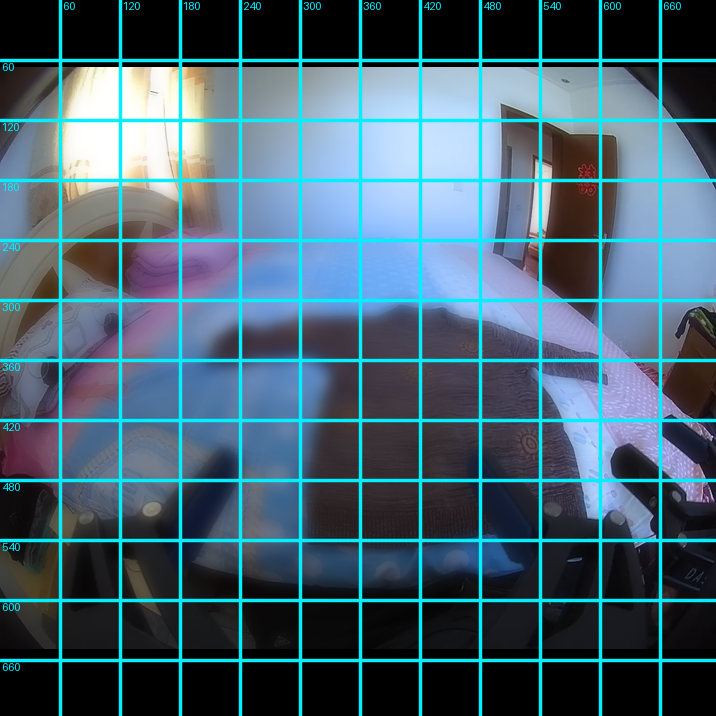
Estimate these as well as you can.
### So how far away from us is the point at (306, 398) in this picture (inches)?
Close to 16.6 inches.

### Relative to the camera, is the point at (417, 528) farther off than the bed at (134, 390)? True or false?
False

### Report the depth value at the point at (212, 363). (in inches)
Approximately 19.2 inches.

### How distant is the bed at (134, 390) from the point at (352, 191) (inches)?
They're about 91.8 inches apart.

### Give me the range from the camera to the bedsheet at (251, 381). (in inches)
Maybe 17.8 inches.

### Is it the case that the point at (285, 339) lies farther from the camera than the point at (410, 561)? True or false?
True

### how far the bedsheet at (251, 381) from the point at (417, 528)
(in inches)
Just about 13.7 inches.

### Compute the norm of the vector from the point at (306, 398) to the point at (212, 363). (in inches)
Just about 8.7 inches.

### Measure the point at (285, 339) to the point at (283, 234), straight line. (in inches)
Looks like 84.2 inches.

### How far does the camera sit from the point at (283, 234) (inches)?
Approximately 88.9 inches.

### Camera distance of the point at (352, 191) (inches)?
Somewhere near 79.9 inches.

